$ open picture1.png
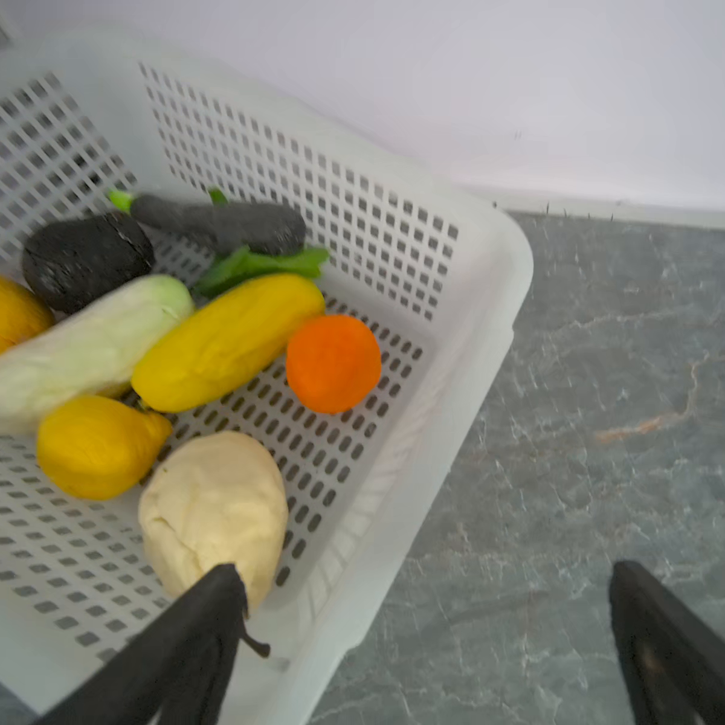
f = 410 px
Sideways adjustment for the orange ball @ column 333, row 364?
Left 4.9cm
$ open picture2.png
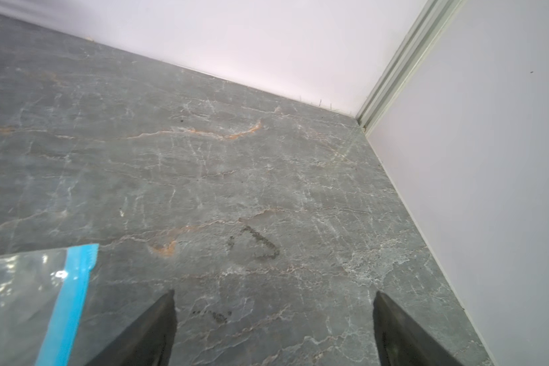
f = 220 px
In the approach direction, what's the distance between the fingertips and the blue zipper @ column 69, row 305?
Approximately 1.1cm
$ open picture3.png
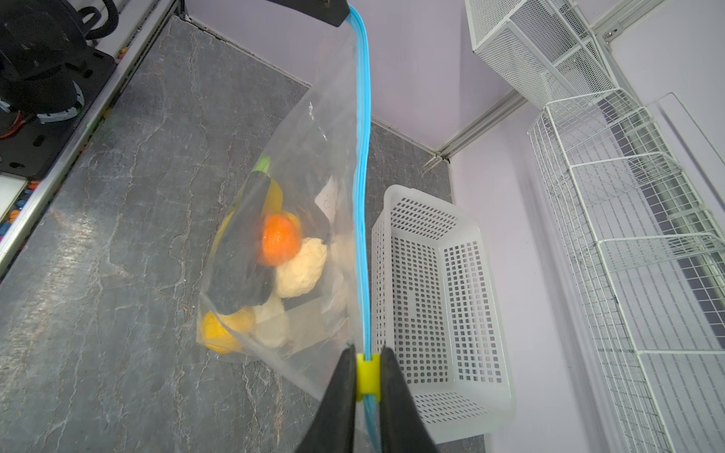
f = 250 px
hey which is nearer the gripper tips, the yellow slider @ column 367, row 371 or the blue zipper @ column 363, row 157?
The yellow slider
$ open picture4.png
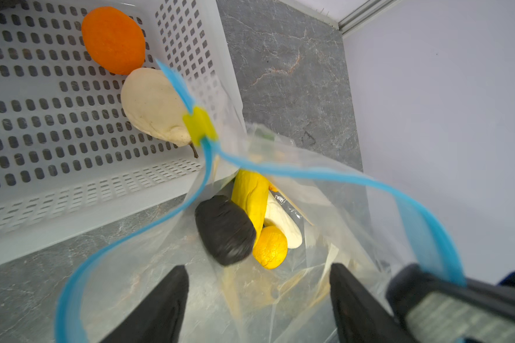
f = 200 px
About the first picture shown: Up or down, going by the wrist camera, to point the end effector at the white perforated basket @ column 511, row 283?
Up
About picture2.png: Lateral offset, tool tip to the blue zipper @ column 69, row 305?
Left 9.9cm
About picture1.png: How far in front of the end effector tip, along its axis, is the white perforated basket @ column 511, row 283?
Approximately 14.4cm
